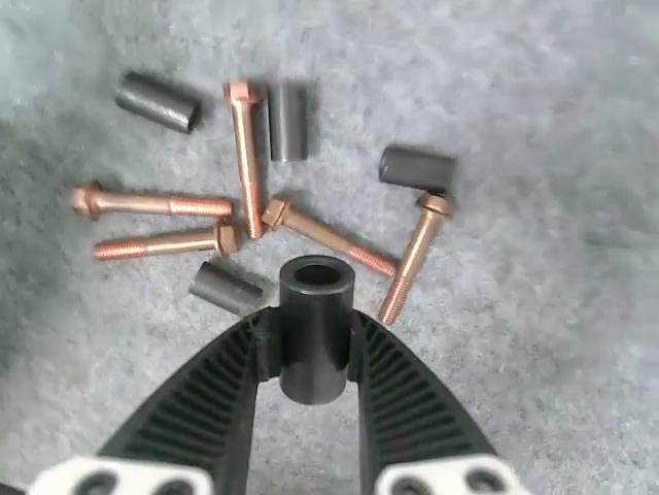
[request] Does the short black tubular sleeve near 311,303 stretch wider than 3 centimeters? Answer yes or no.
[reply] no
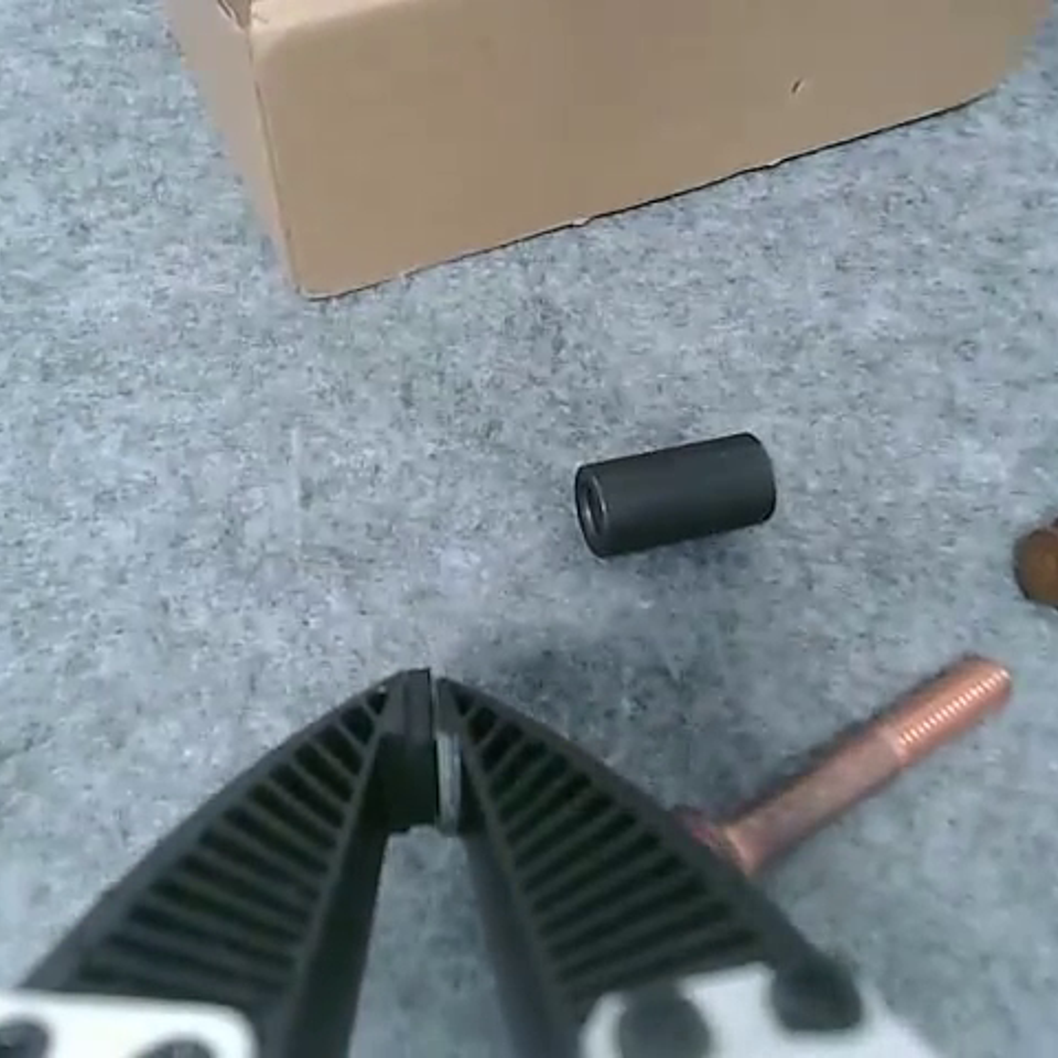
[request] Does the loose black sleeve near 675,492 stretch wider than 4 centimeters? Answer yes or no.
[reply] no
